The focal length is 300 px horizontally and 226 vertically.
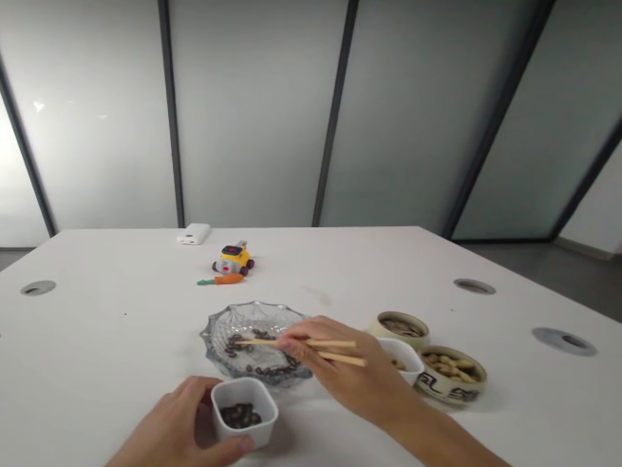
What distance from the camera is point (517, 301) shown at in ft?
2.520

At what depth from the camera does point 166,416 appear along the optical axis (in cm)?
27.7

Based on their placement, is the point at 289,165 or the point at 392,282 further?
the point at 289,165

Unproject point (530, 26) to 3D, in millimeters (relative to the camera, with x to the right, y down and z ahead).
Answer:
(1078, -1433, 1925)

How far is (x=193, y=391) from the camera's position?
30.3 centimetres

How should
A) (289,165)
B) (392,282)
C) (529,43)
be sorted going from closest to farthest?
(392,282) → (289,165) → (529,43)

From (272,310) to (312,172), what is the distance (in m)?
1.637

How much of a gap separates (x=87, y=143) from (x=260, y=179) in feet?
3.832

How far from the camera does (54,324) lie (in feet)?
1.392

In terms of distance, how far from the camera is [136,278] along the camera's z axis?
604 millimetres

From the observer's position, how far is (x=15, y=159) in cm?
147.5

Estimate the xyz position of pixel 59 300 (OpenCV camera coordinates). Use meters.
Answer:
(-0.499, 0.185, 0.484)

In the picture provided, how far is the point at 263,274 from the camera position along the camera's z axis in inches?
27.11

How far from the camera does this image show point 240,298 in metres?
0.599

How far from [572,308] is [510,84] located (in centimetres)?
206.1

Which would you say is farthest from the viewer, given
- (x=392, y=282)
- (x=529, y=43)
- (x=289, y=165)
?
(x=529, y=43)

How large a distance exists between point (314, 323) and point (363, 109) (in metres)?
2.041

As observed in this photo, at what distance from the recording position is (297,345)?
313 millimetres

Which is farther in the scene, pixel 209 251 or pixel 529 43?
pixel 529 43

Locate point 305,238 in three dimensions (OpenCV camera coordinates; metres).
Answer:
(-0.022, 0.016, 0.924)

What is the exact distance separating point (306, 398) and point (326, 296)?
28.2 cm

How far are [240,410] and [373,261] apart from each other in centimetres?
56.5
